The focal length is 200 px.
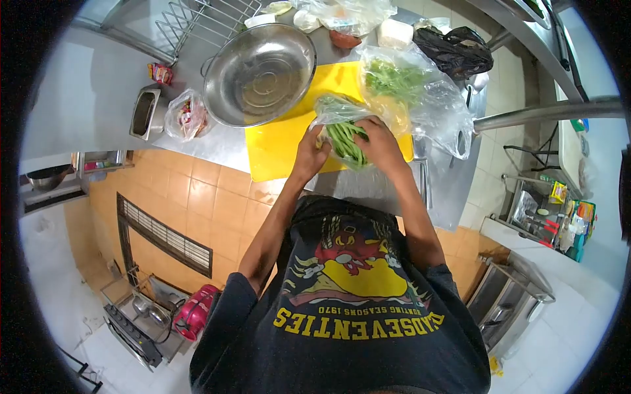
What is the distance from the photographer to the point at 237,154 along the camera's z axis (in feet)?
1.76

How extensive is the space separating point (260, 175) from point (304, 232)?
217 mm

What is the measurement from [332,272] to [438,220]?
0.41 metres

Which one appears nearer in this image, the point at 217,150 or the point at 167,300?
the point at 217,150

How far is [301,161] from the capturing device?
40.5cm

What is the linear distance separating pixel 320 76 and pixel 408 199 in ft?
1.27

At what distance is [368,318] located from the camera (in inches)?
8.11

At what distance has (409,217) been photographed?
1.173 ft

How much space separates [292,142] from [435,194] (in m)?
0.43

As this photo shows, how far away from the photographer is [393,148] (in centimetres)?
37.0

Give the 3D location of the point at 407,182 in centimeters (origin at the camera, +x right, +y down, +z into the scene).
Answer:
(15.1, -2.6, 35.9)

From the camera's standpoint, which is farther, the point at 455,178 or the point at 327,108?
the point at 455,178

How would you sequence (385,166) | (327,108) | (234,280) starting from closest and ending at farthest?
(234,280) < (385,166) < (327,108)

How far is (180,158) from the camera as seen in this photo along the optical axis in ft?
4.51

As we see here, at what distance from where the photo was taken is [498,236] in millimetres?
1143

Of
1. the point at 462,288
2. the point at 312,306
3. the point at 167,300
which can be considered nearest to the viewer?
the point at 312,306

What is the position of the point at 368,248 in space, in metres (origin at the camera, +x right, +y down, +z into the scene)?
(0.077, 0.098, 0.365)

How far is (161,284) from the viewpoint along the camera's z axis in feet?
5.37

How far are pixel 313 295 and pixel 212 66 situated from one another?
1.941 feet

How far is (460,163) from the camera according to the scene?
0.50 metres

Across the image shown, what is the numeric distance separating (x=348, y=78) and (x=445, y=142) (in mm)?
312

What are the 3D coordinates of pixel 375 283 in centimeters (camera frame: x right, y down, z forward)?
(7.0, 12.7, 27.0)
